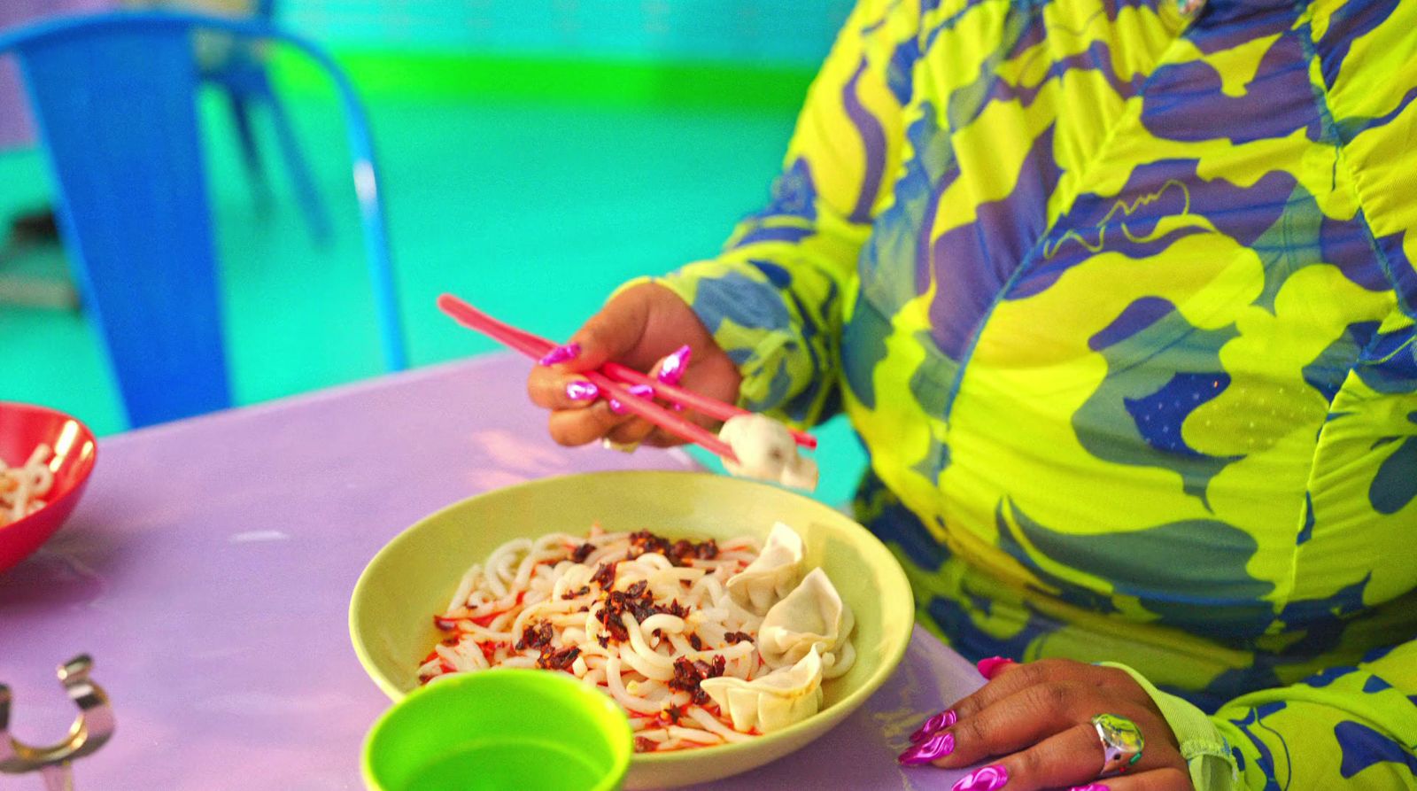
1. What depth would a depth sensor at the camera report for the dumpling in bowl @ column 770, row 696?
630 mm
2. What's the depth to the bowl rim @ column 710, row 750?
600 mm
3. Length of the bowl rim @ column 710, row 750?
205 mm
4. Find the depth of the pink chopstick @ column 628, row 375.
821 mm
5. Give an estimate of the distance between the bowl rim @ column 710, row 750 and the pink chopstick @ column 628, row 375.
261 mm
